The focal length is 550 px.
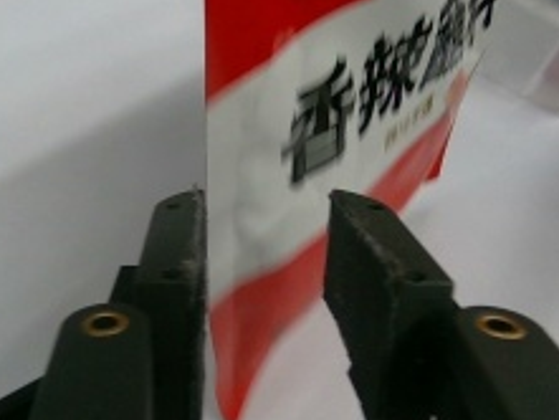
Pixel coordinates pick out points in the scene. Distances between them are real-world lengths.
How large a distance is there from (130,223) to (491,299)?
0.507 feet

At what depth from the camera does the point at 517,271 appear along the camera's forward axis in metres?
0.258

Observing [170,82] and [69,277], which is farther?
[170,82]

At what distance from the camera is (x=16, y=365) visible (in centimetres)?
16.6

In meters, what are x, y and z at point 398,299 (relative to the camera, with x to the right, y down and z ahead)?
(0.016, 0.012, 0.078)

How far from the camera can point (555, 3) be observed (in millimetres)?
440

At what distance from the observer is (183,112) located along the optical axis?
264mm

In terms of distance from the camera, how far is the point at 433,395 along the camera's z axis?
0.082m

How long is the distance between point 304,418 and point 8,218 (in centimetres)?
12.9

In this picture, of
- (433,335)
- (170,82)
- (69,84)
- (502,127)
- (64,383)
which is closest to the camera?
(64,383)

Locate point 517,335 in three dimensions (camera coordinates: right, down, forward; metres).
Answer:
(0.030, 0.016, 0.073)

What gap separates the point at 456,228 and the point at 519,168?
0.073m

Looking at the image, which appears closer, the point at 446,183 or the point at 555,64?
the point at 446,183

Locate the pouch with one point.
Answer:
[279,279]

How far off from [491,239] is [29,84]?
0.229 metres

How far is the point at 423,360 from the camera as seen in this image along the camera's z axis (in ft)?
0.267

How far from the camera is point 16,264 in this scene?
18.8cm

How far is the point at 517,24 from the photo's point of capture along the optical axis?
336 millimetres
